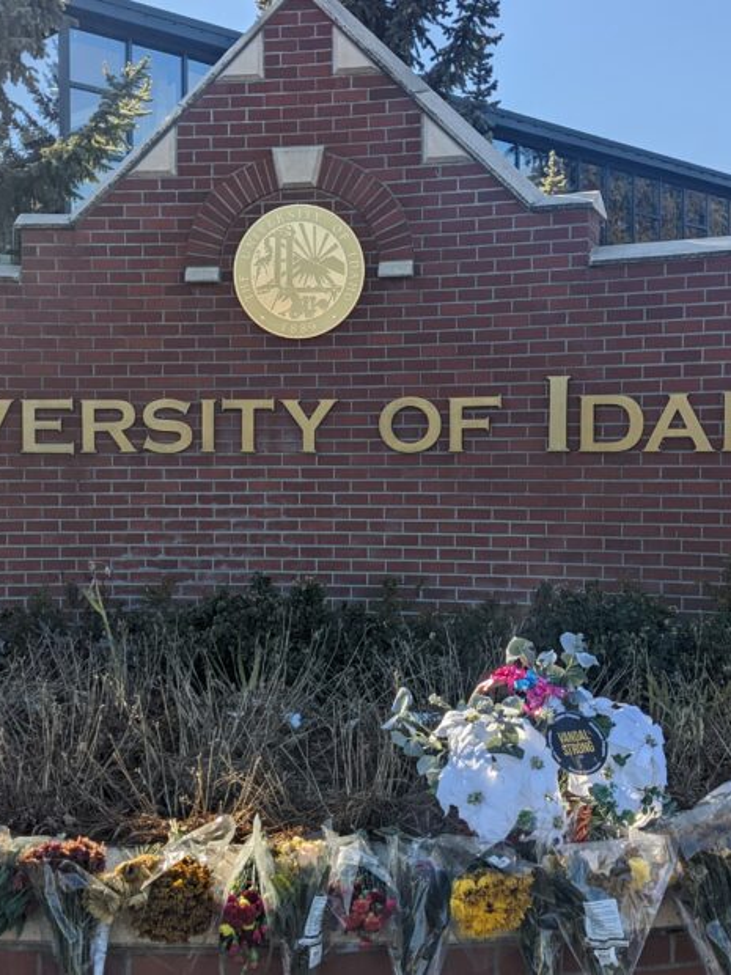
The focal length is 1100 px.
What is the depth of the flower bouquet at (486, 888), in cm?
309.0
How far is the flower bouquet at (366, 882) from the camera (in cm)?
313.9
